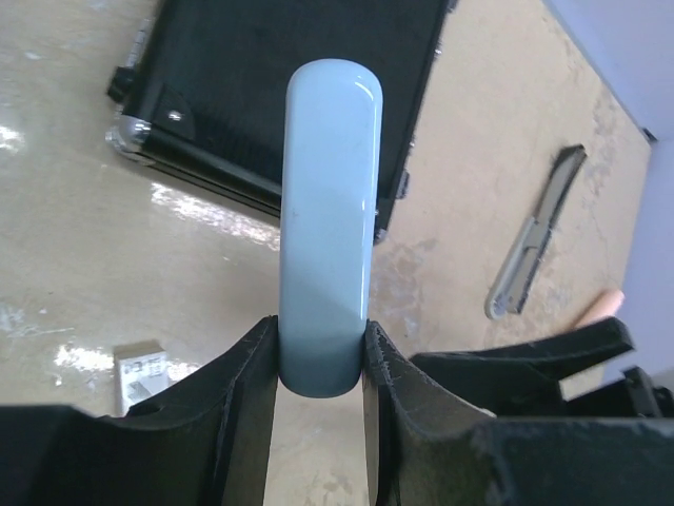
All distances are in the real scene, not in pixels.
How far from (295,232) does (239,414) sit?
0.177 ft

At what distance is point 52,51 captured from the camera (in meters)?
0.245

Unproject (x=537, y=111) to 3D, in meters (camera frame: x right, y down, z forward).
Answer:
(0.264, -0.198, 0.555)

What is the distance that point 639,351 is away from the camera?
746mm

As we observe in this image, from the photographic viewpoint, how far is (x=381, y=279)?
0.415 meters

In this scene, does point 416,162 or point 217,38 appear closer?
point 217,38

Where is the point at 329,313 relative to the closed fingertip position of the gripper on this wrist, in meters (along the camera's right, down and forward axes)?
(0.004, -0.007, -0.025)

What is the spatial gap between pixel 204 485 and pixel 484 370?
0.692 ft

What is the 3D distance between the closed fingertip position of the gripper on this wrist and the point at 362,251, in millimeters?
41

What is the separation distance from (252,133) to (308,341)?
176mm

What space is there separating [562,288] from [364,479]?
0.424m

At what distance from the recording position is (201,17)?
0.235 m

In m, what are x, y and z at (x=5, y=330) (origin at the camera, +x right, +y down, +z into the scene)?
(-0.203, 0.044, 0.243)

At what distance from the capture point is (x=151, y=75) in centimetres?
22.2

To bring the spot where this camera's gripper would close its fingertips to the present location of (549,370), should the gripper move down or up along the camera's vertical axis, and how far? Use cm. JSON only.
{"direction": "down", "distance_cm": 4.1}

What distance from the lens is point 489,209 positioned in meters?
0.509

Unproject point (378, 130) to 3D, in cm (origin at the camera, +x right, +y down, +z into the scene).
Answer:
(1.0, -3.6, 11.7)

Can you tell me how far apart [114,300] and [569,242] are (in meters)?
0.623

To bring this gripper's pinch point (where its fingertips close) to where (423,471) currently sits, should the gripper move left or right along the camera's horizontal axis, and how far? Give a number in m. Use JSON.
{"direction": "right", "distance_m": 0.019}

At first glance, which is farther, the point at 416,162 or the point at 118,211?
the point at 416,162

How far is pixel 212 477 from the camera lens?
0.065 m

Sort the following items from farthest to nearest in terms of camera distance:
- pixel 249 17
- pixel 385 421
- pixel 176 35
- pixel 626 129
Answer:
pixel 626 129 > pixel 249 17 > pixel 176 35 > pixel 385 421

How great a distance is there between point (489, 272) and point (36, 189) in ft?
1.526

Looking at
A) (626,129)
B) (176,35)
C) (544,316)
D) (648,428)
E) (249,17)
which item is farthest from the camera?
(626,129)

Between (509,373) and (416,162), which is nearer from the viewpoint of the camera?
(509,373)

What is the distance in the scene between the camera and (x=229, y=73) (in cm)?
24.7

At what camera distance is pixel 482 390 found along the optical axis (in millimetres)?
252
